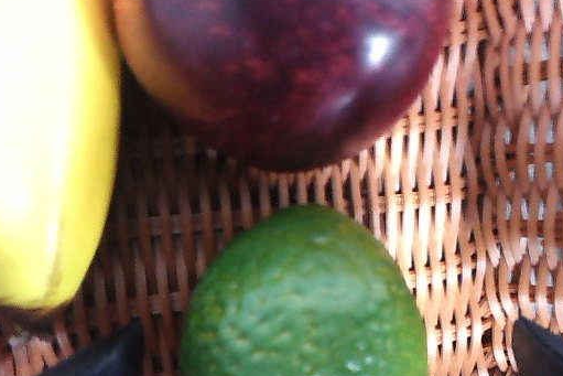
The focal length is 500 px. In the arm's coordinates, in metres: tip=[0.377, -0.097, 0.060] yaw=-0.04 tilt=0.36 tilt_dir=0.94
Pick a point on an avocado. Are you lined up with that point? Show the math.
Avocado: at (305, 351)
Spot straight below the gripper: (333, 333)
Offset right in the picture ≈ -0.011 m
Offset up in the picture ≈ 0.004 m
Picture right, in the arm's axes = (cos(yaw), sin(yaw)) = (cos(-0.04), sin(-0.04)) = (0.999, -0.040)
Picture up, in the arm's axes = (-sin(yaw), cos(yaw)) = (0.040, 0.999)
Move = offset right * picture right + offset up * picture up = -0.011 * (0.999, -0.040) + 0.004 * (0.040, 0.999) = (-0.011, 0.004) m
Goal = tip + move = (0.377, -0.097) + (-0.011, 0.004) = (0.366, -0.093) m
Length of the move = sqrt((-0.011)^2 + 0.004^2) = 0.012 m
Lined up (within 0.02 m)? 0.012 < 0.02, so yes
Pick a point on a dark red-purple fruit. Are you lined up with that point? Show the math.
Dark red-purple fruit: at (289, 47)
Spot straight below the gripper: (333, 333)
Offset right in the picture ≈ -0.015 m
Offset up in the picture ≈ 0.059 m
Picture right, in the arm's axes = (cos(yaw), sin(yaw)) = (cos(-0.04), sin(-0.04)) = (0.999, -0.040)
Picture up, in the arm's axes = (-sin(yaw), cos(yaw)) = (0.040, 0.999)
Move = offset right * picture right + offset up * picture up = -0.015 * (0.999, -0.040) + 0.059 * (0.040, 0.999) = (-0.013, 0.060) m
Goal = tip + move = (0.377, -0.097) + (-0.013, 0.060) = (0.364, -0.037) m
Length of the move = sqrt((-0.013)^2 + 0.060^2) = 0.061 m
Lined up (within 0.02 m)? 0.061 >= 0.02, so no
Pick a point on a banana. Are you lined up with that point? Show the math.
Banana: at (35, 114)
Spot straight below the gripper: (333, 333)
Offset right in the picture ≈ -0.060 m
Offset up in the picture ≈ 0.050 m
Picture right, in the arm's axes = (cos(yaw), sin(yaw)) = (cos(-0.04), sin(-0.04)) = (0.999, -0.040)
Picture up, in the arm's axes = (-sin(yaw), cos(yaw)) = (0.040, 0.999)
Move = offset right * picture right + offset up * picture up = -0.060 * (0.999, -0.040) + 0.050 * (0.040, 0.999) = (-0.058, 0.052) m
Goal = tip + move = (0.377, -0.097) + (-0.058, 0.052) = (0.319, -0.045) m
Length of the move = sqrt((-0.058)^2 + 0.052^2) = 0.078 m
Lined up (within 0.02 m)? 0.078 >= 0.02, so no
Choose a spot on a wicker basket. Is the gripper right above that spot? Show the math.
Wicker basket: at (542, 169)
Spot straight below the gripper: (333, 333)
Offset right in the picture ≈ 0.058 m
Offset up in the picture ≈ 0.040 m
Picture right, in the arm's axes = (cos(yaw), sin(yaw)) = (cos(-0.04), sin(-0.04)) = (0.999, -0.040)
Picture up, in the arm's axes = (-sin(yaw), cos(yaw)) = (0.040, 0.999)
Move = offset right * picture right + offset up * picture up = 0.058 * (0.999, -0.040) + 0.040 * (0.040, 0.999) = (0.060, 0.038) m
Goal = tip + move = (0.377, -0.097) + (0.060, 0.038) = (0.437, -0.059) m
Length of the move = sqrt(0.060^2 + 0.038^2) = 0.071 m
Lined up (within 0.02 m)? 0.071 >= 0.02, so no
